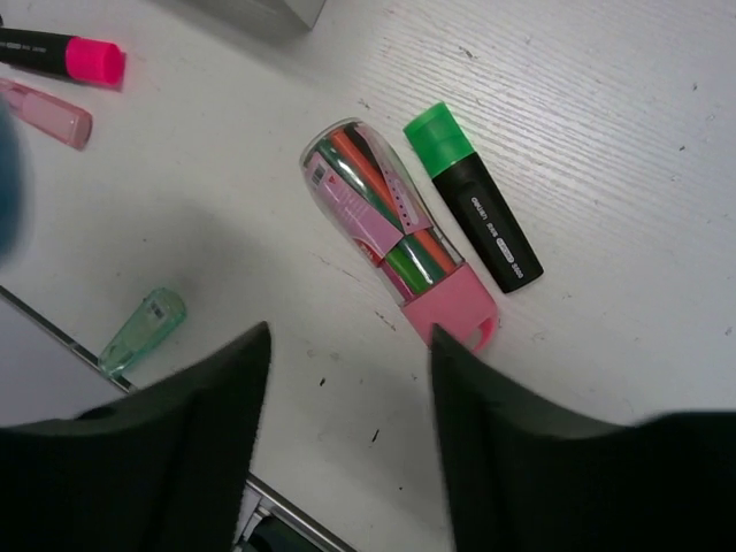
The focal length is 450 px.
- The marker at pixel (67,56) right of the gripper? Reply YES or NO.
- NO
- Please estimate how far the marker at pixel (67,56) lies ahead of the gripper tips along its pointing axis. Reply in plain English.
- Counting only the direction the gripper points, the marker at pixel (67,56) is ahead of the jaw tips by 21.8 centimetres.
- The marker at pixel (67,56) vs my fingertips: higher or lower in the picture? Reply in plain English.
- In the picture, the marker at pixel (67,56) appears higher than the fingertips.
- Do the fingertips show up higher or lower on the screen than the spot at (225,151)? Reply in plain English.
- In the frame, the fingertips appear lower than the spot at (225,151).
